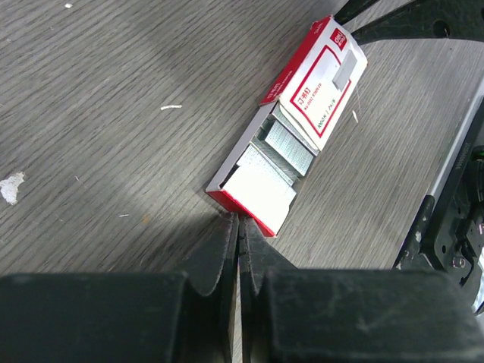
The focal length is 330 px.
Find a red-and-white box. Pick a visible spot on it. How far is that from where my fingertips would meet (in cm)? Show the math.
Where the fingertips would meet: pixel (236, 222), depth ≈ 14.9 cm
Red-and-white box: pixel (312, 87), depth ≈ 16.3 cm
Ahead = object depth - fingertip depth = 16.3 - 14.9 = 1.4 cm
Right of the fingertips ≈ 3.8 cm
Down from the fingertips ≈ -6.5 cm
Straight-line distance = √(ahead² + right² + down²) = √(1.4² + 3.8² + (-6.5)²) = 7.7 cm
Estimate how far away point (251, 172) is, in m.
0.14
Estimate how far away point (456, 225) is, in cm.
26.0
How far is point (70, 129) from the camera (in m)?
0.12
